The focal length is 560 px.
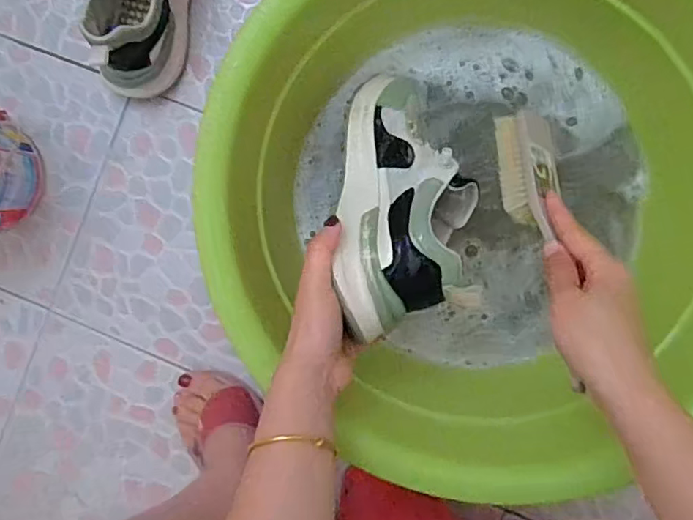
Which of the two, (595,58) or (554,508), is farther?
(554,508)

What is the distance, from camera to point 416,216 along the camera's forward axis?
0.455 m

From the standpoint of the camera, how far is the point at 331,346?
1.401 ft

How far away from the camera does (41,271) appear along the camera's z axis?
67.5cm

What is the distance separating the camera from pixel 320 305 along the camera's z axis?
42.5 cm

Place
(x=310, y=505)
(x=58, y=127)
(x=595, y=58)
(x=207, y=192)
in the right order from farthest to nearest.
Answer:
(x=58, y=127) > (x=595, y=58) > (x=207, y=192) > (x=310, y=505)

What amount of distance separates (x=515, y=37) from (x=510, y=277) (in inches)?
10.09

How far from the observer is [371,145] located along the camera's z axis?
51.7 cm

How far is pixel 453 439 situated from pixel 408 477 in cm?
5.2

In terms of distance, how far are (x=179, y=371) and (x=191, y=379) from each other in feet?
0.073

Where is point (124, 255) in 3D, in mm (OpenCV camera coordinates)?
(-267, -7, 665)

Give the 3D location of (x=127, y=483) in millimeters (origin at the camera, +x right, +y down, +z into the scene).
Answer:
(-258, 259, 678)

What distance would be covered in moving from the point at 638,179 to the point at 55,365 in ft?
2.284

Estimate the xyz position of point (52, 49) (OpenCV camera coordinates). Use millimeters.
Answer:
(-360, -258, 648)

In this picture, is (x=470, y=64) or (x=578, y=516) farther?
(x=578, y=516)

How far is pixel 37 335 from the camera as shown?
2.227ft

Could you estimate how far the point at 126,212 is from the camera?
662 millimetres

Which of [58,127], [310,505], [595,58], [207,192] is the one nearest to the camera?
[310,505]

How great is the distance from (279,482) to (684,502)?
231mm

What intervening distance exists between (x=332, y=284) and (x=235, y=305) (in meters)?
0.097

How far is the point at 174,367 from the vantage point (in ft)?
2.201

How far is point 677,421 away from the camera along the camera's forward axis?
0.341m

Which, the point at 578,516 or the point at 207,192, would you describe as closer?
the point at 207,192
